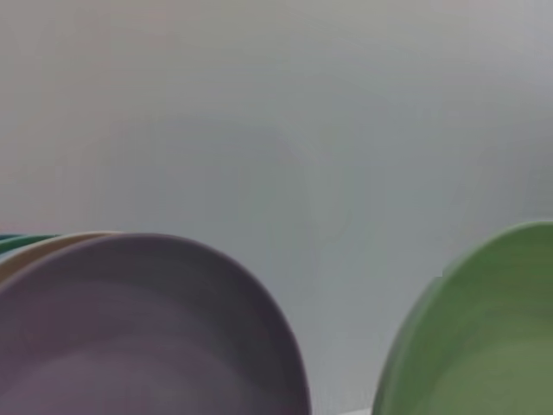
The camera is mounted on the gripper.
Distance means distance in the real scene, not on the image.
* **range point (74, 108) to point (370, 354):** 0.351 m
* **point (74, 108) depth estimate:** 0.429 m
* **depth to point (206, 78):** 0.464 m
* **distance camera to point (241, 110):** 0.472 m
